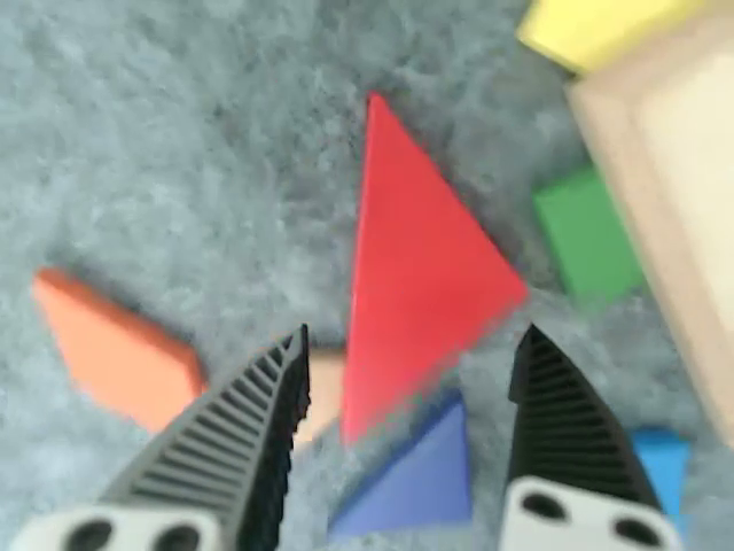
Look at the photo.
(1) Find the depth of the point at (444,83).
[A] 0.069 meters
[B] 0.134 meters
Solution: B
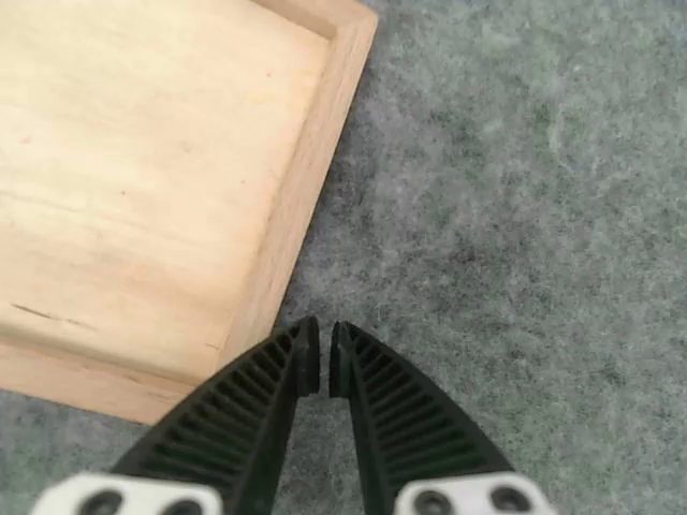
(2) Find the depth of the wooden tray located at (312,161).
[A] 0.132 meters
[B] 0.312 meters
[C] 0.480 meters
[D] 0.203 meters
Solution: A
